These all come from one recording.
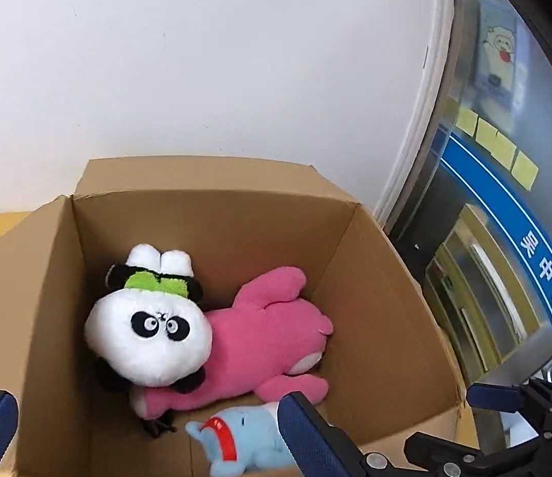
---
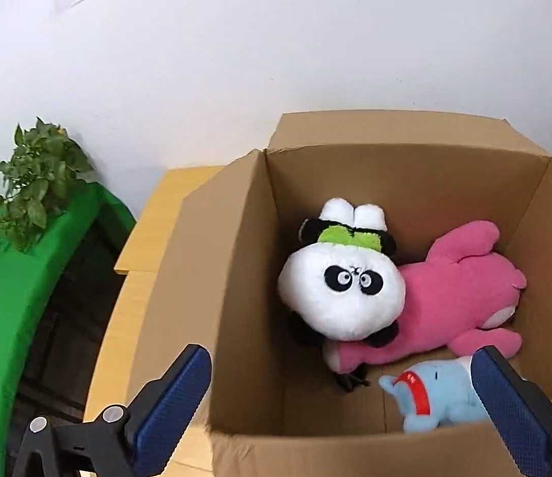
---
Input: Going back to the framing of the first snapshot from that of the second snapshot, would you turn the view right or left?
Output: right
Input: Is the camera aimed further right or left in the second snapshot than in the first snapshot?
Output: left
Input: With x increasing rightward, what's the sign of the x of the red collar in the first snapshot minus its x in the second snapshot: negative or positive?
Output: negative
